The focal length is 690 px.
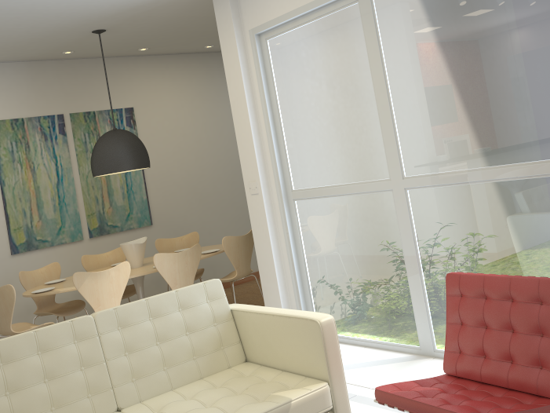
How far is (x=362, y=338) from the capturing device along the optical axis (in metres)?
5.57

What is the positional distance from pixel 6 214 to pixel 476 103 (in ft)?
18.2

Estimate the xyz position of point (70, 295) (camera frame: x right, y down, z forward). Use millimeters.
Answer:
(-2358, 1013, 8210)

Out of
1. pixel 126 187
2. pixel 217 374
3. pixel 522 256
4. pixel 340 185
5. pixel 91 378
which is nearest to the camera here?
pixel 91 378

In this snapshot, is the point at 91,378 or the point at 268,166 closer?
the point at 91,378

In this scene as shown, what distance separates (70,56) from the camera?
821 cm

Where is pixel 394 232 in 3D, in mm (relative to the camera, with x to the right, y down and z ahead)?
(867, 188, 5079)

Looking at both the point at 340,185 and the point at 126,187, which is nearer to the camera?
the point at 340,185

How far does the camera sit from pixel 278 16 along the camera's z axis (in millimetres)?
5579

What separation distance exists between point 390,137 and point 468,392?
2136mm

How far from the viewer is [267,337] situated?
12.6 feet

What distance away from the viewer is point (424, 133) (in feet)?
15.3

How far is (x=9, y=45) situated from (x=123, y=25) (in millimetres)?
1204

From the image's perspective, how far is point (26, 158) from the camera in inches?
313

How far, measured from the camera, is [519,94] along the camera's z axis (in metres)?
4.04

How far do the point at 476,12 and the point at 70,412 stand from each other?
3.18m

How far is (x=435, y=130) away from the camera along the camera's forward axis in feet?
15.1

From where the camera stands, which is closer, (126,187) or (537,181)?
(537,181)

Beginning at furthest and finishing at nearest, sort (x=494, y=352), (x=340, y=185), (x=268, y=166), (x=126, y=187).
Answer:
(x=126, y=187)
(x=268, y=166)
(x=340, y=185)
(x=494, y=352)

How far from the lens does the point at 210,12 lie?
23.3 feet

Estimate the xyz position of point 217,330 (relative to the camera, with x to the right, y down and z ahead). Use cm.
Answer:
(-32, 69, 402)

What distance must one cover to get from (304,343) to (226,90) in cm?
648

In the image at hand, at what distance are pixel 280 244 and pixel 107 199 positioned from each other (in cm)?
318
